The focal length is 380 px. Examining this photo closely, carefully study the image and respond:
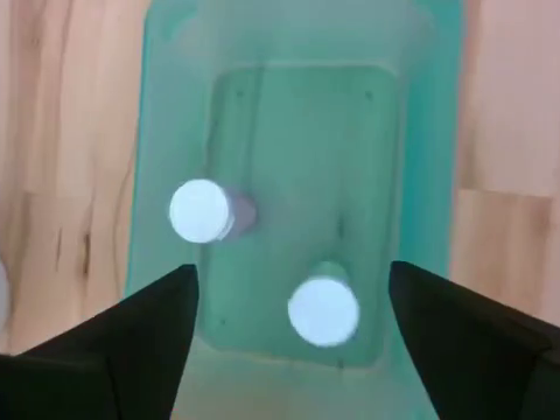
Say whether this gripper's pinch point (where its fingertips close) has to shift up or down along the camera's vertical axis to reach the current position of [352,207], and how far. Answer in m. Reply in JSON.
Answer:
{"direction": "up", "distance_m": 0.022}

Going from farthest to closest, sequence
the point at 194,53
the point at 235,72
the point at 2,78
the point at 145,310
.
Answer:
the point at 2,78 > the point at 235,72 > the point at 194,53 > the point at 145,310

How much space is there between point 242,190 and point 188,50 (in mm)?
80

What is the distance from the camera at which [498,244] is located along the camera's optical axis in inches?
7.87

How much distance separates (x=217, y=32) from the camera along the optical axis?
7.51 inches

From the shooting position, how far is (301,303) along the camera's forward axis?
0.517 ft

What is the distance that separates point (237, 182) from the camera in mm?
219

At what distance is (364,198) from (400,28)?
0.092 metres

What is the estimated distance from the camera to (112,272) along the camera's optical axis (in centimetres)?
22.9

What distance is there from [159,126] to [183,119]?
0.63 inches

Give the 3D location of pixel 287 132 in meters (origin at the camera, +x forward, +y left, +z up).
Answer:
(0.217, -0.004, 0.044)

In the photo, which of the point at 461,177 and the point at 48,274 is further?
the point at 48,274

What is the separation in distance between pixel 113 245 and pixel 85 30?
0.462 feet

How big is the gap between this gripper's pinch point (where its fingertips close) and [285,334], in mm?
114

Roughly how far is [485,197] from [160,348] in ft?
0.606

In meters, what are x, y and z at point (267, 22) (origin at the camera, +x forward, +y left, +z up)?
(0.196, 0.007, 0.097)

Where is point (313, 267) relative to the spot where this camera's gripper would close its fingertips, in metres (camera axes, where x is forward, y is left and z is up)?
(0.102, -0.015, -0.012)

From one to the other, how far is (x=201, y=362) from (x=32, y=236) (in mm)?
139

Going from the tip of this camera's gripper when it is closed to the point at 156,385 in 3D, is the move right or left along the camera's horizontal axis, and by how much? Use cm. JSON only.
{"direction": "left", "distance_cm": 2.8}

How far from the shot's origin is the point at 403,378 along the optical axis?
0.666 feet

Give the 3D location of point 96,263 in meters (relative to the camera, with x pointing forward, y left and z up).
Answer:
(0.230, 0.116, -0.033)

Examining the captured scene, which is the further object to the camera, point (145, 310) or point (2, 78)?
point (2, 78)

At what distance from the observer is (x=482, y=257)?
20.1 centimetres

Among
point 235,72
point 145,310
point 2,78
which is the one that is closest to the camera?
point 145,310

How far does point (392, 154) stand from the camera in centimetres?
20.9

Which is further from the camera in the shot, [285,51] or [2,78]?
[2,78]

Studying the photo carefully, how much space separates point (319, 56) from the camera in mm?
213
